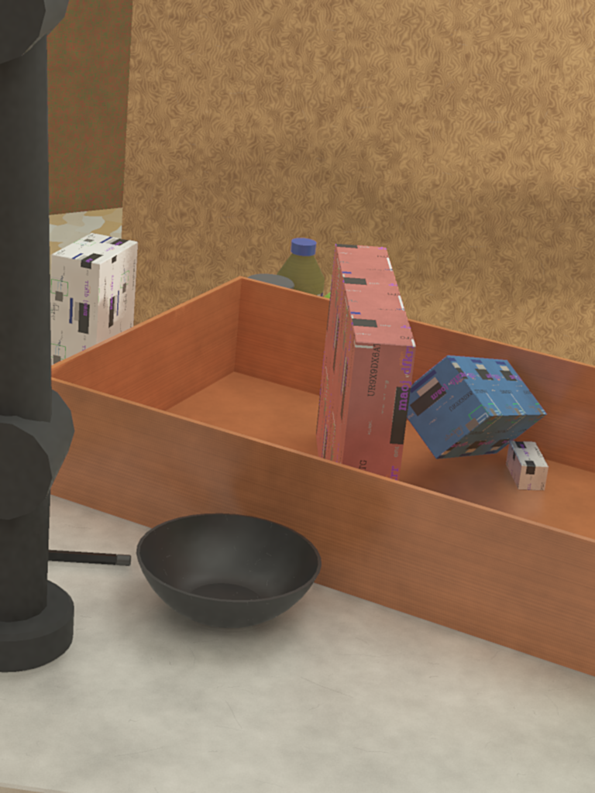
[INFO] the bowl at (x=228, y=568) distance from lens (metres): 1.43
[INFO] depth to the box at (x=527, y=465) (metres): 1.65
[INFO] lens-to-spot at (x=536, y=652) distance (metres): 1.35
